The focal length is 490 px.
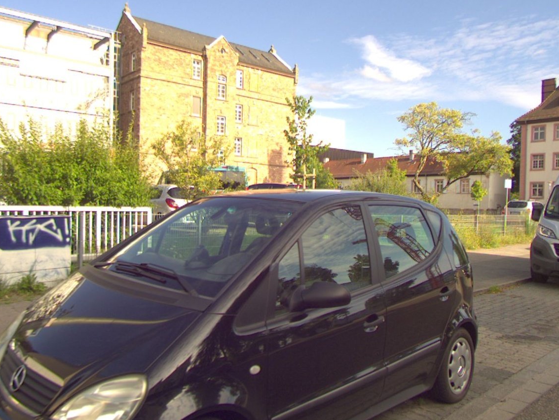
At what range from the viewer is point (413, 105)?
18.6 meters

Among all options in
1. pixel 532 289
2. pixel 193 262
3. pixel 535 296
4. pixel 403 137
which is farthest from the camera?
pixel 403 137

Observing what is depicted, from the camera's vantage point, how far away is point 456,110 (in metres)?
18.5

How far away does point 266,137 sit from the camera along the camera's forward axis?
6097 centimetres

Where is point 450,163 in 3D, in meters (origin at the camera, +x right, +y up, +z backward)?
(5.97, 1.59, -18.16)

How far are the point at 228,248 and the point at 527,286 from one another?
330 inches

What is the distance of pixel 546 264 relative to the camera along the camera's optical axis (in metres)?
10.1

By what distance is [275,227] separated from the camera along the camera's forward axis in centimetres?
282

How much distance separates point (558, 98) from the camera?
2477 inches

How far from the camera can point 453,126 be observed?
18.2 metres

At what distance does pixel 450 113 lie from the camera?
60.6ft

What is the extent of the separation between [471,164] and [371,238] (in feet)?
58.8

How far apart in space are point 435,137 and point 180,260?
59.2 ft

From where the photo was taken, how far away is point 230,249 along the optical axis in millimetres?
3207

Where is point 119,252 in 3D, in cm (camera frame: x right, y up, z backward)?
(-111, -28, -327)

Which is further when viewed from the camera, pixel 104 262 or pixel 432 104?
pixel 432 104

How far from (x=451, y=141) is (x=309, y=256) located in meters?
14.6

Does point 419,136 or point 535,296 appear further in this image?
point 419,136

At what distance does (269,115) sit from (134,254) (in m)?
59.2

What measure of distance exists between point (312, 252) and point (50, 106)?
44.6 metres

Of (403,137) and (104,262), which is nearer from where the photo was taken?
(104,262)

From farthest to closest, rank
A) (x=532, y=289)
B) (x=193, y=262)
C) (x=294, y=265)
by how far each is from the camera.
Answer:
(x=532, y=289)
(x=294, y=265)
(x=193, y=262)

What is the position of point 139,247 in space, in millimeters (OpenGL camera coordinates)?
(-970, -248, -3308)
